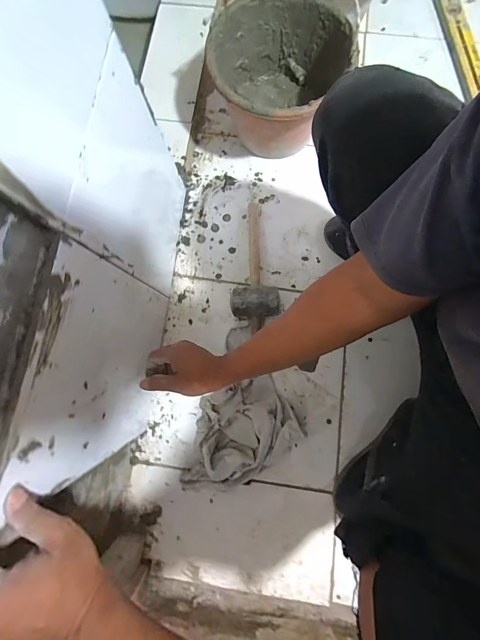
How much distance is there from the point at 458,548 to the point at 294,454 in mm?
345

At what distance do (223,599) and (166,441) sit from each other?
10.27 inches

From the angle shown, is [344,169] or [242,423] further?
[242,423]

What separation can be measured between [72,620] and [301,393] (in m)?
0.421

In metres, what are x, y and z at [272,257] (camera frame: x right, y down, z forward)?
(0.073, -0.139, 0.631)

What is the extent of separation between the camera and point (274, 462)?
580 mm

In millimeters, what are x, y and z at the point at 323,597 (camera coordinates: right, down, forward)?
(141, 440, 572)

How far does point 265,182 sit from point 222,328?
341 mm

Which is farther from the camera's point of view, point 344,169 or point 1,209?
point 344,169

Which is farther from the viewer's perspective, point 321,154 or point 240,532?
point 240,532

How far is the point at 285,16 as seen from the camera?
1.693 ft

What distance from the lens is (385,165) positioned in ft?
0.943

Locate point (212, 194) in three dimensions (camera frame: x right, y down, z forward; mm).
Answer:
(-59, -291, 657)

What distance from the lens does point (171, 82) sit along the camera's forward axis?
27.85 inches

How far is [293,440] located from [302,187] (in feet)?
1.690

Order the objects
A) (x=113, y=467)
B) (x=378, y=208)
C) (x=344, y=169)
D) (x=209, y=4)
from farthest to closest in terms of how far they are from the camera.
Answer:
(x=209, y=4)
(x=113, y=467)
(x=344, y=169)
(x=378, y=208)

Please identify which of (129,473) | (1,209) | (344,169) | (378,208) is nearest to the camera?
(1,209)

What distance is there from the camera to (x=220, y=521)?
598 mm

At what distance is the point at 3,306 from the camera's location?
260 millimetres

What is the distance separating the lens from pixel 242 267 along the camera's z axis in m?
0.636

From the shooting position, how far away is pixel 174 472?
61.4cm

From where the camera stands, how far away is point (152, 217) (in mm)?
666

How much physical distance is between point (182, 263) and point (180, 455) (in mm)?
365
